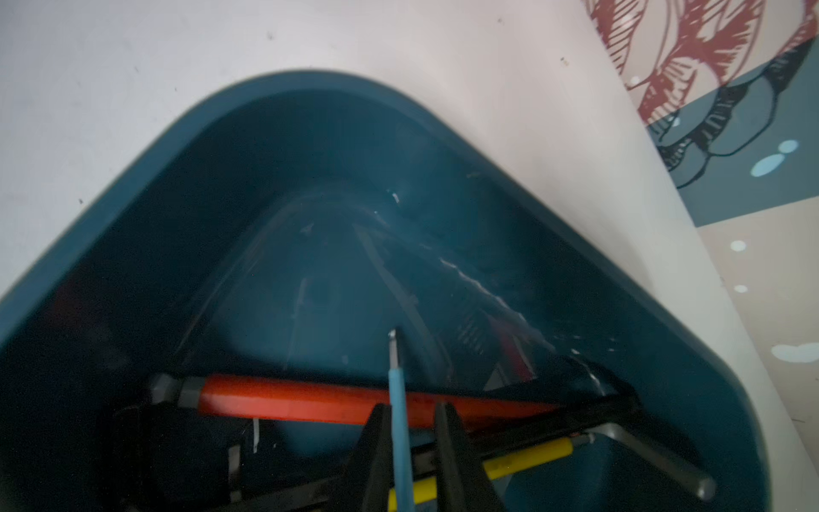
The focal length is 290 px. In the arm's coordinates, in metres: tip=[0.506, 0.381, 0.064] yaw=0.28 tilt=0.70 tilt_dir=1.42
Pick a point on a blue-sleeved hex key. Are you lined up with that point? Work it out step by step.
Blue-sleeved hex key: at (398, 395)
Where the gripper would land, going straight down: (408, 412)
Error right in the picture ~ -0.001 m
Error up in the picture ~ 0.003 m
Picture right, in the arm's axes = (cos(yaw), sin(yaw)) = (cos(0.28), sin(0.28)) = (0.961, 0.276)
Picture up, in the arm's axes = (-sin(yaw), cos(yaw)) = (-0.276, 0.961)
Move = error right * picture right + error up * picture up = -0.001 * (0.961, 0.276) + 0.003 * (-0.276, 0.961) = (-0.002, 0.003) m
Target = tip + move = (0.506, 0.381) + (-0.002, 0.003) = (0.504, 0.384) m
Length of the move = sqrt((-0.002)**2 + 0.003**2) = 0.004 m
Lined up (within 0.02 m)? 0.004 < 0.02, so yes
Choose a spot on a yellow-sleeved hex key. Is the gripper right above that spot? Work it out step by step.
Yellow-sleeved hex key: at (523, 456)
Where the gripper would land, going straight down: (408, 412)
Error right in the picture ~ 0.065 m
Error up in the picture ~ -0.031 m
Picture right, in the arm's axes = (cos(yaw), sin(yaw)) = (cos(0.28), sin(0.28)) = (0.961, 0.276)
Picture up, in the arm's axes = (-sin(yaw), cos(yaw)) = (-0.276, 0.961)
Move = error right * picture right + error up * picture up = 0.065 * (0.961, 0.276) + (-0.031) * (-0.276, 0.961) = (0.071, -0.012) m
Target = tip + move = (0.506, 0.381) + (0.071, -0.012) = (0.577, 0.369) m
Length of the move = sqrt(0.071**2 + (-0.012)**2) = 0.072 m
Lined up (within 0.02 m)? 0.072 >= 0.02, so no
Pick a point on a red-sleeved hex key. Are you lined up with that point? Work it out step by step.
Red-sleeved hex key: at (310, 398)
Where the gripper would land, going straight down: (408, 412)
Error right in the picture ~ -0.032 m
Error up in the picture ~ -0.001 m
Picture right, in the arm's axes = (cos(yaw), sin(yaw)) = (cos(0.28), sin(0.28)) = (0.961, 0.276)
Picture up, in the arm's axes = (-sin(yaw), cos(yaw)) = (-0.276, 0.961)
Move = error right * picture right + error up * picture up = -0.032 * (0.961, 0.276) + (-0.001) * (-0.276, 0.961) = (-0.030, -0.010) m
Target = tip + move = (0.506, 0.381) + (-0.030, -0.010) = (0.476, 0.371) m
Length of the move = sqrt((-0.030)**2 + (-0.010)**2) = 0.032 m
Lined up (within 0.02 m)? 0.032 >= 0.02, so no
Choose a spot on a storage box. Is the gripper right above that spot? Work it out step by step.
Storage box: at (310, 82)
Where the gripper would land, going straight down: (408, 412)
Error right in the picture ~ -0.037 m
Error up in the picture ~ 0.089 m
Picture right, in the arm's axes = (cos(yaw), sin(yaw)) = (cos(0.28), sin(0.28)) = (0.961, 0.276)
Picture up, in the arm's axes = (-sin(yaw), cos(yaw)) = (-0.276, 0.961)
Move = error right * picture right + error up * picture up = -0.037 * (0.961, 0.276) + 0.089 * (-0.276, 0.961) = (-0.060, 0.075) m
Target = tip + move = (0.506, 0.381) + (-0.060, 0.075) = (0.446, 0.456) m
Length of the move = sqrt((-0.060)**2 + 0.075**2) = 0.096 m
Lined up (within 0.02 m)? 0.096 >= 0.02, so no
